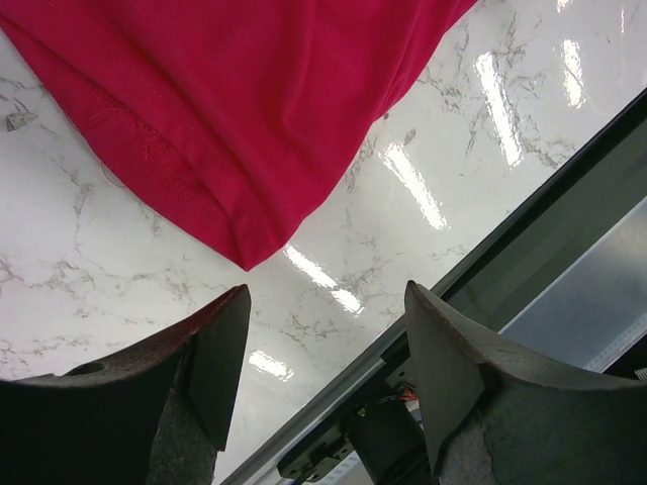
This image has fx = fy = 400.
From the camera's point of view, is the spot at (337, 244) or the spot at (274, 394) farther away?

the spot at (274, 394)

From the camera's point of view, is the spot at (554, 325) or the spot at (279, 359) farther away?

the spot at (554, 325)

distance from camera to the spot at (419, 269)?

around 31.5 cm

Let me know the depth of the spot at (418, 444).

around 33.2 cm

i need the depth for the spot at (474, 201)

around 30.2 cm

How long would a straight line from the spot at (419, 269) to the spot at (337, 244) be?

around 8.9 cm

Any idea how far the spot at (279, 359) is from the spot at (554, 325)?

around 38.3 cm

